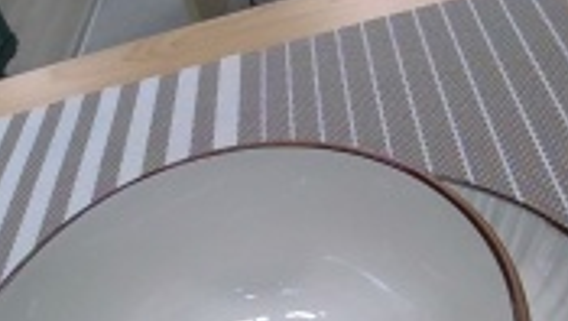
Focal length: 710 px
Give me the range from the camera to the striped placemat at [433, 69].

32.1 cm.

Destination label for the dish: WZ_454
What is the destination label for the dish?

The destination label for the dish is WZ_454.

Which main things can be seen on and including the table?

Wooden table, placemat, brown-rimmed dishes

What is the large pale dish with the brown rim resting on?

A placemat

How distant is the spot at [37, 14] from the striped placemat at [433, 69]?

218.9 cm.

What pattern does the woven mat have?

Grey and white stripes

